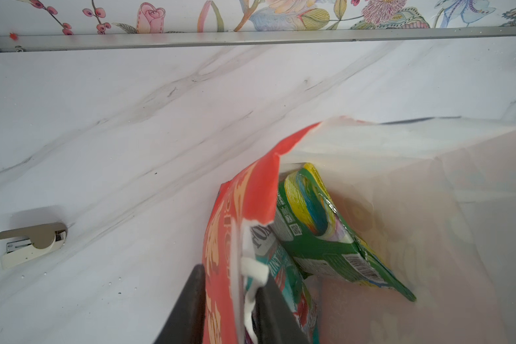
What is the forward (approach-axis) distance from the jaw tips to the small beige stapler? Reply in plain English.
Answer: Something like 13.0 cm.
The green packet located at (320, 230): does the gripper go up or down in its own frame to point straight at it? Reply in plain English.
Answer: It's down in the gripper's frame.
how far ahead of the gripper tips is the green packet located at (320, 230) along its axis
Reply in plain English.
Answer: Around 7.5 cm to go.
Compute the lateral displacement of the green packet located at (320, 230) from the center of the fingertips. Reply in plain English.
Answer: 7.5 cm to the right.
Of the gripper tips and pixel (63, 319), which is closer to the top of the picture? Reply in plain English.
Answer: The gripper tips are closer to the top edge than pixel (63, 319).
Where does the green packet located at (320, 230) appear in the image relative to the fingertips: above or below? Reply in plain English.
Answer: The green packet located at (320, 230) appears above the fingertips in the image.
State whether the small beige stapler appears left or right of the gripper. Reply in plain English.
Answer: Going by the photo, left.
